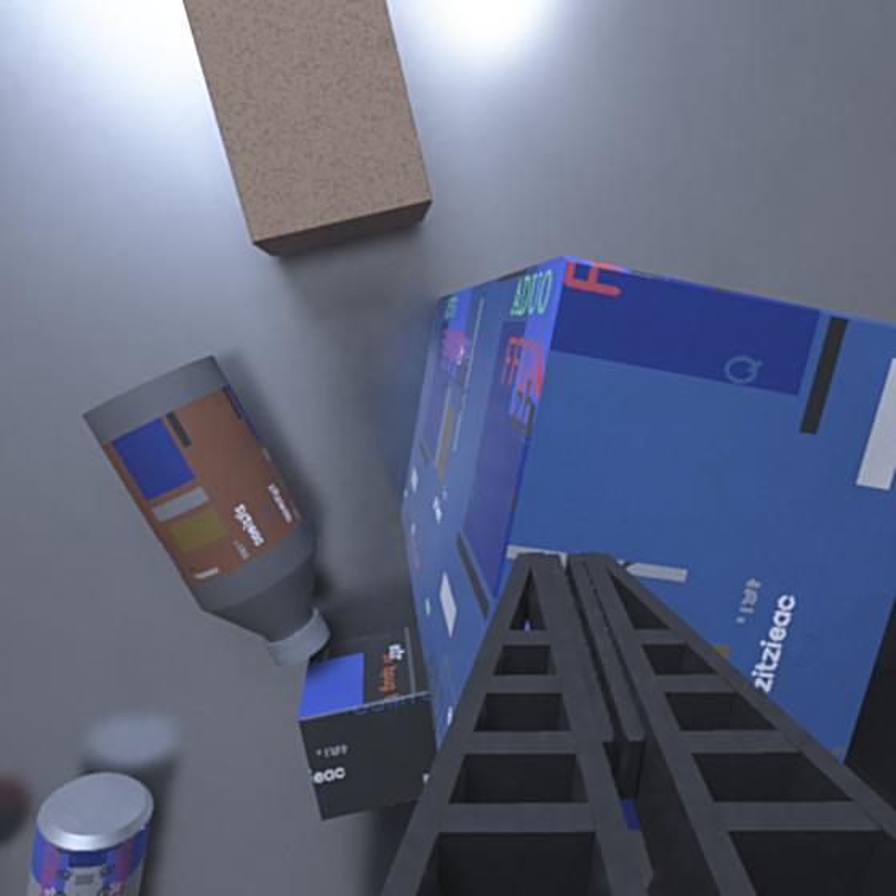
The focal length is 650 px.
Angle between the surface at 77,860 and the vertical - 86°
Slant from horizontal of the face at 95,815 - 90°
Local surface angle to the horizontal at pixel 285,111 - 0°
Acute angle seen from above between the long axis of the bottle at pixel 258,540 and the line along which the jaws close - 65°
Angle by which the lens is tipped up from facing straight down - 13°
